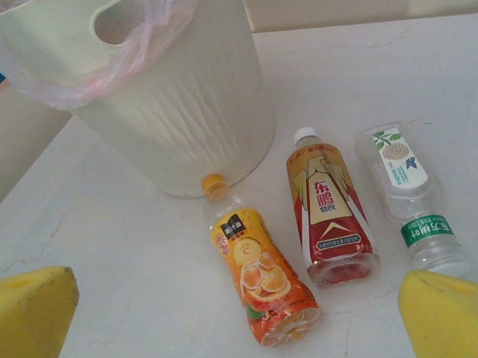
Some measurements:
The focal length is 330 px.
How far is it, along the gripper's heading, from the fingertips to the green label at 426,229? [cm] 16.1 centimeters along the approach axis.
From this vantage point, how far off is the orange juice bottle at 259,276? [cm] Estimated at 29.9 centimeters.
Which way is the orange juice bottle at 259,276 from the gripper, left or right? I'd say right.
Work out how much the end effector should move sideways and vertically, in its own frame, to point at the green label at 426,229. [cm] The gripper should go 16.7 centimeters right and 10.3 centimeters down.
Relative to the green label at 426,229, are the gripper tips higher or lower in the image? In the image, the gripper tips appear lower than the green label at 426,229.
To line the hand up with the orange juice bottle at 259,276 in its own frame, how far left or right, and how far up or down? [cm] It's 2.2 centimeters right and 15.1 centimeters down.
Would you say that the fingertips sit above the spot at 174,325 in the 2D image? Yes.
